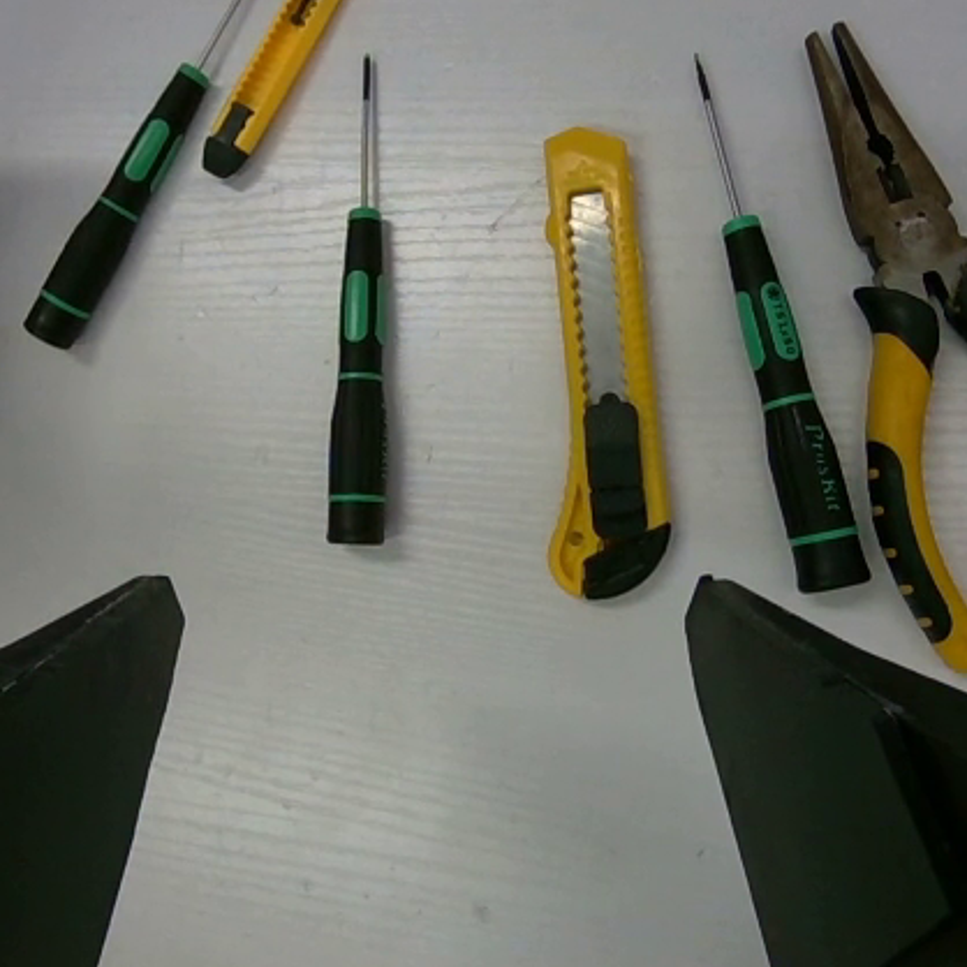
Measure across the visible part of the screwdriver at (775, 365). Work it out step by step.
Physical span ≈ 14.4 cm
Endpoints: (694, 62), (836, 589)
Span in pixels = √((836 − 694)² + (589 − 62)²) = 546 px
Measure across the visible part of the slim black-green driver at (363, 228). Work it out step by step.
Physical span ≈ 14.3 cm
Endpoints: (355, 544), (368, 59)
Span in pixels = √((368 − 355)² + (544 − 59)²) = 485 px
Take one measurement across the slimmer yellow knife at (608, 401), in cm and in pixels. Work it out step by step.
Physical span ≈ 12.3 cm
Endpoints: (606, 135), (610, 597)
Span in pixels = √((610 − 606)² + (597 − 135)²) = 462 px
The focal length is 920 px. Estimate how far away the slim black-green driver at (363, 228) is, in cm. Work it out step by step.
Depth = focal length × physical span ÷ span in pixels = 920 × 14.3 ÷ 485 = 27.1 cm
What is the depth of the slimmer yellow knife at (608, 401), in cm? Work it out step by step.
Depth = focal length × physical span ÷ span in pixels = 920 × 12.3 ÷ 462 = 24.5 cm
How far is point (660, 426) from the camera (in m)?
0.244
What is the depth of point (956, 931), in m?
0.071
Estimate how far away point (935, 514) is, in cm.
22.5
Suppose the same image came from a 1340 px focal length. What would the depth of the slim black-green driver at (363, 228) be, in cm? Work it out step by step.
Depth = focal length × physical span ÷ span in pixels = 1340 × 14.3 ÷ 485 = 39.5 cm
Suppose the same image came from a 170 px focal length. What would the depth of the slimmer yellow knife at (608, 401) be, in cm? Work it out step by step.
Depth = focal length × physical span ÷ span in pixels = 170 × 12.3 ÷ 462 = 4.5 cm
